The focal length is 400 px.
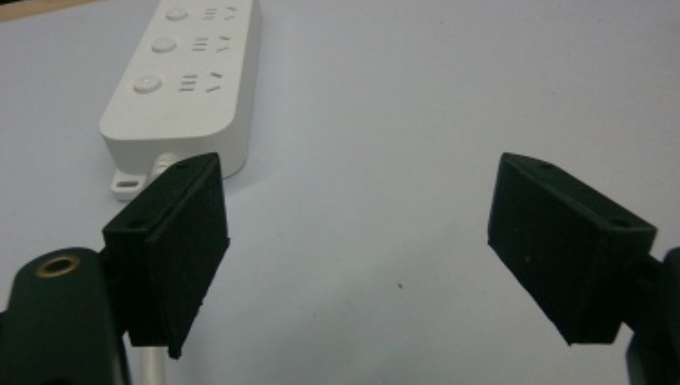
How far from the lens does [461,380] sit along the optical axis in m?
0.146

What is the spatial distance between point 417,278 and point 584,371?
70 mm

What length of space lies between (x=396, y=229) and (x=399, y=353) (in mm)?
59

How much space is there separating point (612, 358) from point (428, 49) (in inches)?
9.21

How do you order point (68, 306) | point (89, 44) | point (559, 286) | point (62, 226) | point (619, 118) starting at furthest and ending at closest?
1. point (89, 44)
2. point (619, 118)
3. point (62, 226)
4. point (559, 286)
5. point (68, 306)

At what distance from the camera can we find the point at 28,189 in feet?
0.670

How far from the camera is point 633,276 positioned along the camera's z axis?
7.5 cm

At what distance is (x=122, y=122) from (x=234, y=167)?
59 mm

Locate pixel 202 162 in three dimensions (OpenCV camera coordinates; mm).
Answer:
(-35, -8, 100)

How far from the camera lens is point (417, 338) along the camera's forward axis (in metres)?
0.156

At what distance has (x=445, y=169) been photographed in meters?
0.219

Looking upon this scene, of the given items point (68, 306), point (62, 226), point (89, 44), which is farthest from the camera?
point (89, 44)

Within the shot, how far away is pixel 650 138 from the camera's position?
236mm

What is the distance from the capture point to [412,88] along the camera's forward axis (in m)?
0.271

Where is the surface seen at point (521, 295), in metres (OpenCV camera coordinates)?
(0.078, 0.044, 0.169)

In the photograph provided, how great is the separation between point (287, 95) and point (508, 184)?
0.192 meters

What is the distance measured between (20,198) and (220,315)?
0.433 ft

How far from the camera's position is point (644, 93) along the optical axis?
26.7 centimetres

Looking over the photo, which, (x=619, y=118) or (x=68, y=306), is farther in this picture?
(x=619, y=118)

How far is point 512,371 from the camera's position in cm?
14.8

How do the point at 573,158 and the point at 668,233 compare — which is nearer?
the point at 668,233

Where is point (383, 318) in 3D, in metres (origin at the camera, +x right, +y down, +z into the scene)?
(0.018, 0.052, 0.162)

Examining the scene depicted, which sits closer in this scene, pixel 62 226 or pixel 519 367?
pixel 519 367
